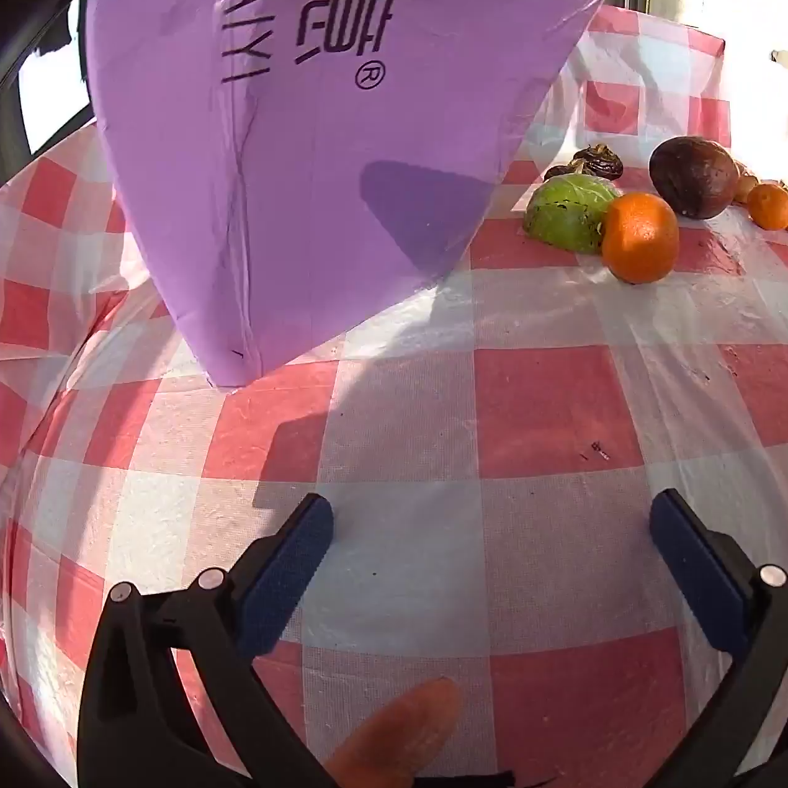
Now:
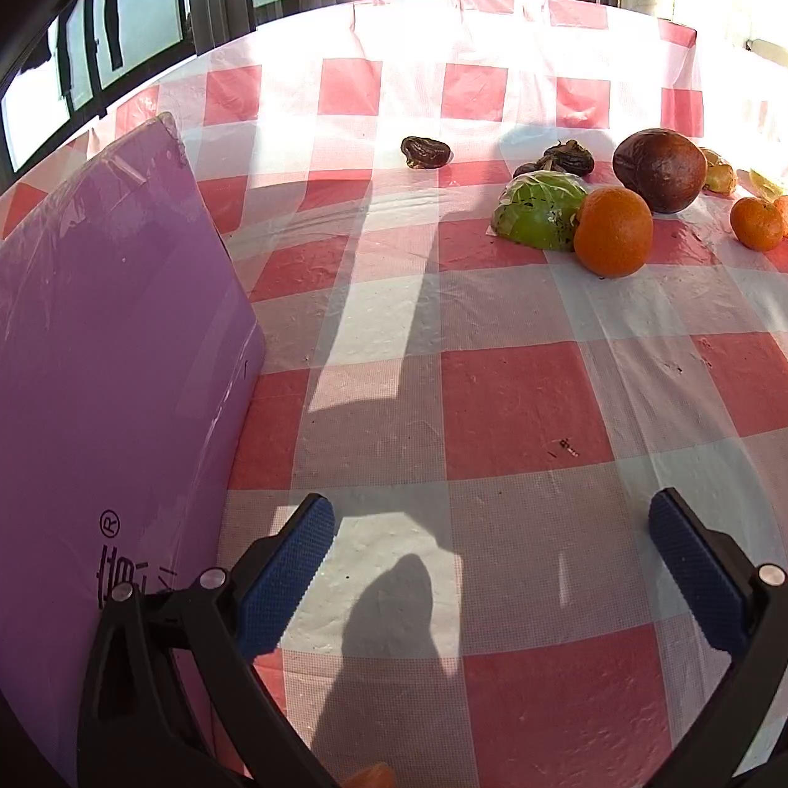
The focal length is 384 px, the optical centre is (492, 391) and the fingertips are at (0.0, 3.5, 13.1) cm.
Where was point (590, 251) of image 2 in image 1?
[617, 256]
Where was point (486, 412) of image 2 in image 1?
[519, 413]
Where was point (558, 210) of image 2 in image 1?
[590, 213]
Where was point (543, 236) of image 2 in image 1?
[575, 238]
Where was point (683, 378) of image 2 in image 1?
[710, 386]
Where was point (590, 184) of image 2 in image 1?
[620, 189]
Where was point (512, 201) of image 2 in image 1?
[545, 202]
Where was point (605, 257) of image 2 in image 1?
[632, 263]
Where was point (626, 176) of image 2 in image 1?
[657, 182]
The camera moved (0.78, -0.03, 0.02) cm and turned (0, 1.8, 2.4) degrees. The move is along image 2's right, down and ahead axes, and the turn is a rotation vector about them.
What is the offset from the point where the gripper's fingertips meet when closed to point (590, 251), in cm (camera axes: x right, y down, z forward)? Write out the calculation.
Match in image 1: (617, 256)
Lens distortion: too large to triangulate
Depth by eye ≈ 16.8 cm
Right of the camera ≈ 4.6 cm
Down from the camera ≈ -6.6 cm
From the fingertips = (right, down, depth) − fingertips = (4.6, -6.6, 16.8) − (0.0, 3.5, 13.1) = (4.6, -10.1, 3.7) cm
Is that point where the fingertips would close? no
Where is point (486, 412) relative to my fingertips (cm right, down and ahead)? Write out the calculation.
Match in image 1: (519, 413)
Lens distortion: small
With the camera's turn undone = (519, 413) rotated by (0, -1.8, -2.4) degrees = (508, 412)
Disparity in x = 508 − 486 = 22 px
Pixels from centre = 508 − 492 = 16 px
Depth = (focal length × move right − pixels from centre × move ahead) / disparity = (384 × 0.78 − 16 × 0.02) / 22 = (299.52 − 0.32) / 22 = 299.2 / 22 = 13.6 cm
Right of the camera = (x − centre x) × depth / focal length = (486 − 492) × 13.6 / 384 = -0.2 cm
Down from the camera = (y − centre y) × depth / focal length = (412 − 391) × 13.6 / 384 = 0.7 cm
From the fingertips = (right, down, depth) − fingertips = (-0.2, 0.7, 13.6) − (0.0, 3.5, 13.1) = (-0.2, -2.8, 0.5) cm
Is that point where the fingertips would close? no
